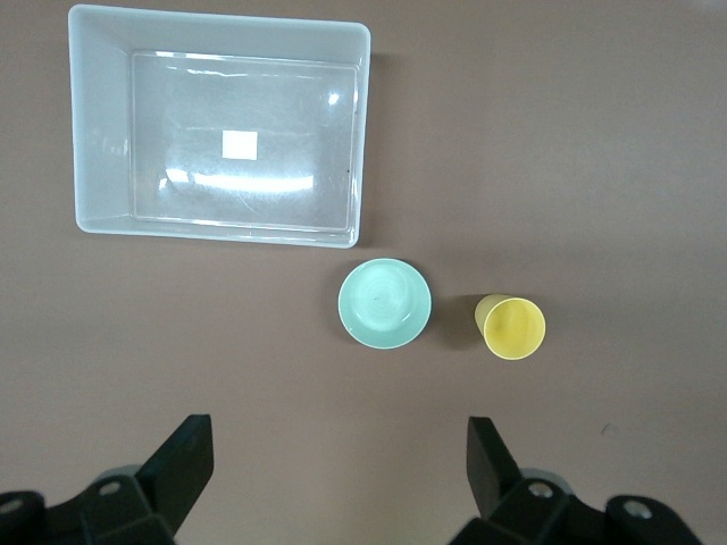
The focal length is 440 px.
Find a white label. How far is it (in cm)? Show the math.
Pixel: (239, 142)
Edge pixels: (223, 145), (257, 145)
Apparent span = 257 - 223 = 34 px
Real span ≈ 4.5 cm
Depth = focal length * real span / apparent span = 440 * 4.5 / 34 = 58.2 cm
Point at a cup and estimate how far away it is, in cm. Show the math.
Pixel: (511, 323)
Edge pixels: (478, 327), (544, 327)
Apparent span = 544 - 478 = 66 px
Real span ≈ 8.3 cm
Depth = focal length * real span / apparent span = 440 * 8.3 / 66 = 55.3 cm
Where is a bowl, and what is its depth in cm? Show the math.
Pixel: (384, 298)
Edge pixels: (339, 303), (431, 303)
Apparent span = 431 - 339 = 92 px
Real span ≈ 12.4 cm
Depth = focal length * real span / apparent span = 440 * 12.4 / 92 = 59.3 cm
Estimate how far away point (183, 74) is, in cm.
56.4
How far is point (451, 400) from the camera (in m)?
0.639
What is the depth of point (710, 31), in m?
0.564
